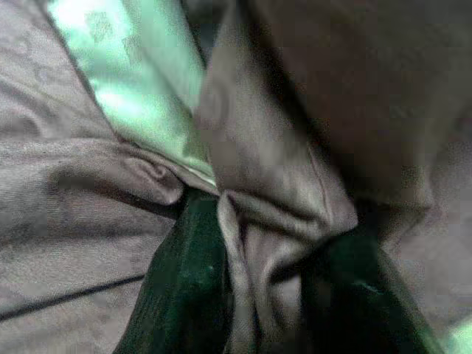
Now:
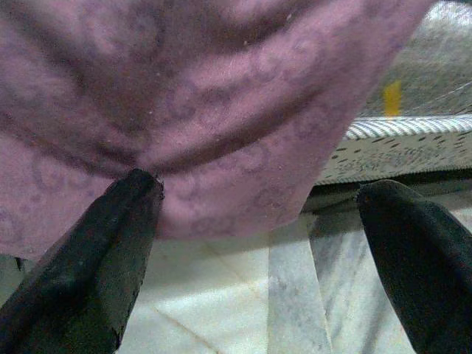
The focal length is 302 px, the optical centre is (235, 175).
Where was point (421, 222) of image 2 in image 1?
on the gripper
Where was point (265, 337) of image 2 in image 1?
out of view
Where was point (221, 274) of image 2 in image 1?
out of view
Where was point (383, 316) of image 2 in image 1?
out of view
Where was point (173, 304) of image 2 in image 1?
out of view
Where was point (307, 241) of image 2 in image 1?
out of view
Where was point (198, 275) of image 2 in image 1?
out of view
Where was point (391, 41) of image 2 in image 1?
out of view
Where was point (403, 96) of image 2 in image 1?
out of view
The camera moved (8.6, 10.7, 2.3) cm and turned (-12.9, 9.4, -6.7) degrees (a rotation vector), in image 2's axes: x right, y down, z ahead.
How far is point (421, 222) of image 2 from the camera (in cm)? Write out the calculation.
Same point in image 1: it moves with the camera, so can't triangulate
Estimated depth ≈ 7.0 cm
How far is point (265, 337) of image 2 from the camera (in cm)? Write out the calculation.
Same point in image 1: out of view, so can't triangulate
Estimated depth ≈ 49.2 cm
